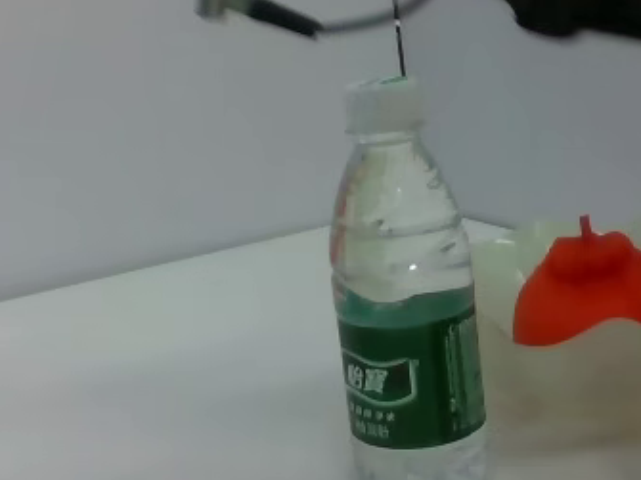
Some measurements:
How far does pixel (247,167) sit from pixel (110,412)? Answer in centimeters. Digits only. 38.7
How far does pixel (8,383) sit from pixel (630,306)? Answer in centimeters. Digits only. 37.9
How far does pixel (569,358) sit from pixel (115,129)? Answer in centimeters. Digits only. 51.9
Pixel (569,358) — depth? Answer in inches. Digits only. 20.8
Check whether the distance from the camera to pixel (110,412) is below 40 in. yes
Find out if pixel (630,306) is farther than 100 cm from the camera no
